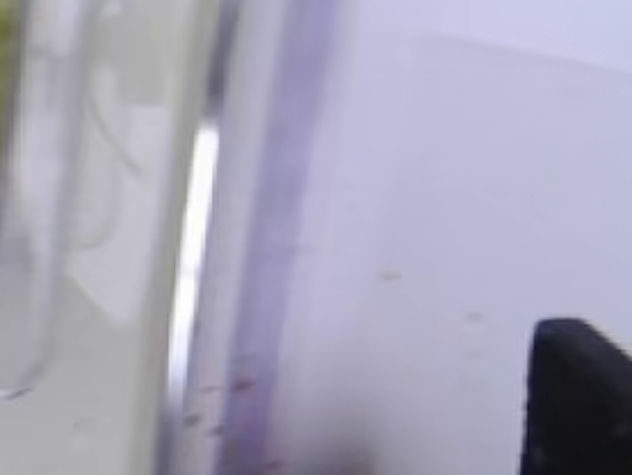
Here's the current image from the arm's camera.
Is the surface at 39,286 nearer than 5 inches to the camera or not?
No.

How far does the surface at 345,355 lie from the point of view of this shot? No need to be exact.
11 inches.

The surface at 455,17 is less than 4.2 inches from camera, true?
No.

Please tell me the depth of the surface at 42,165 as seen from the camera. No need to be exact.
10 inches.

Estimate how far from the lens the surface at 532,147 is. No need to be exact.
10 inches.

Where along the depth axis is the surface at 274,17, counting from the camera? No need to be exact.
10 inches.

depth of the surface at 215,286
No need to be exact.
11 inches.

